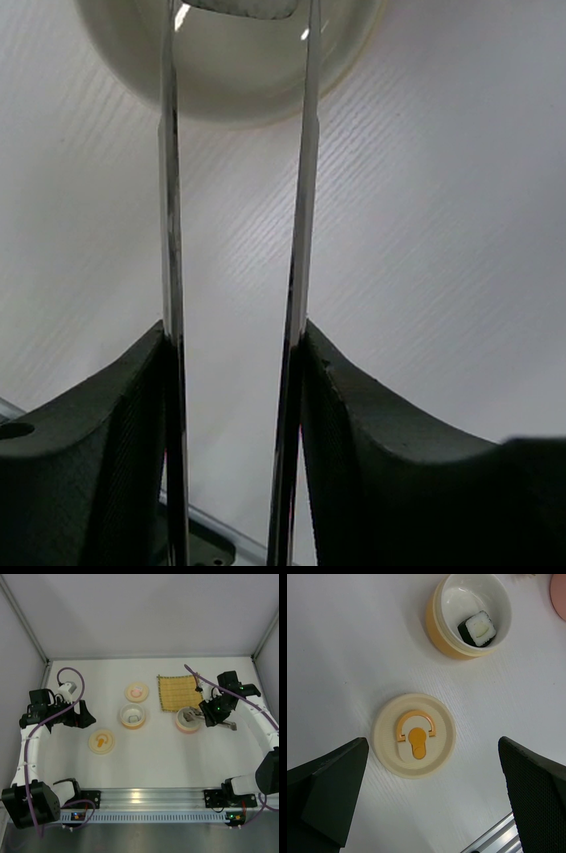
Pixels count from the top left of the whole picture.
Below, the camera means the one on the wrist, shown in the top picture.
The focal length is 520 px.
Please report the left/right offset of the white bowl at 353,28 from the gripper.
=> Right by 4.2 centimeters
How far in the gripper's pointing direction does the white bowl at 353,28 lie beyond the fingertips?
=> Approximately 9.8 centimeters
